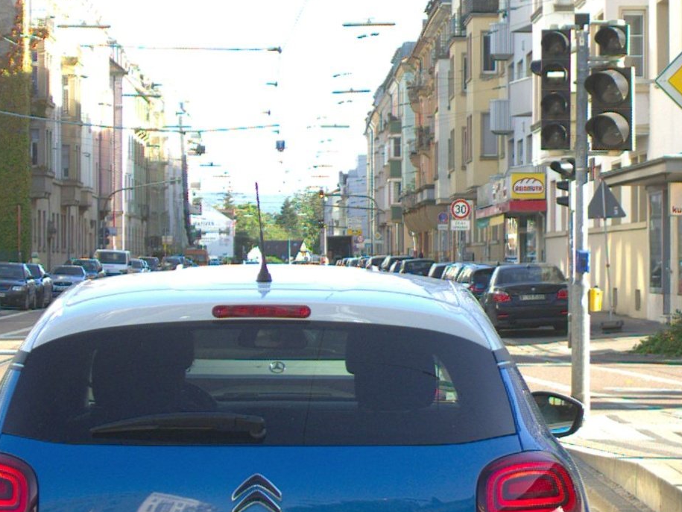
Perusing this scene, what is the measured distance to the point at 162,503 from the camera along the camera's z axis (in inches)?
233

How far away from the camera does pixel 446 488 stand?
5927 mm

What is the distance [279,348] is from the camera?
6.08 meters

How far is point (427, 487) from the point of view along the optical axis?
19.5 ft

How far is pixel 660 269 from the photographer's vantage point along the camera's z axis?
58907 mm

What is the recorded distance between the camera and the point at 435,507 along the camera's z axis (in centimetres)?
590

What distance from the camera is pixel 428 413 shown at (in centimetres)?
596

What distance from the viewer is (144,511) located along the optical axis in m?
5.87
